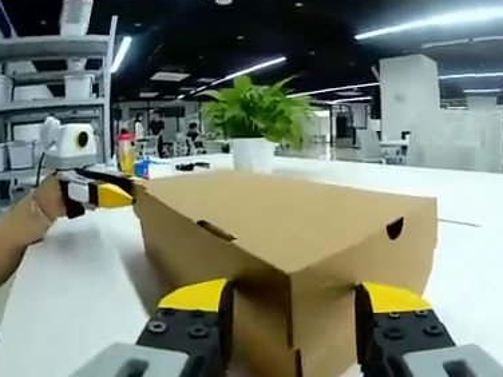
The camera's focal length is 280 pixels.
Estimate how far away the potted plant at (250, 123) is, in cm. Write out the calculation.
Real span ≈ 26.2 cm
Opposite edges: (226, 138), (296, 96)
Span in the image = √((296 − 226)² + (138 − 96)²) = 82 px
Distance from the camera = focal length × real span ÷ span in the image = 280 × 26.2 ÷ 82 = 89.5 cm
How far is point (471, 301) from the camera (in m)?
0.18
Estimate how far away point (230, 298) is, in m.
0.10
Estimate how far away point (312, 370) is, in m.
0.10
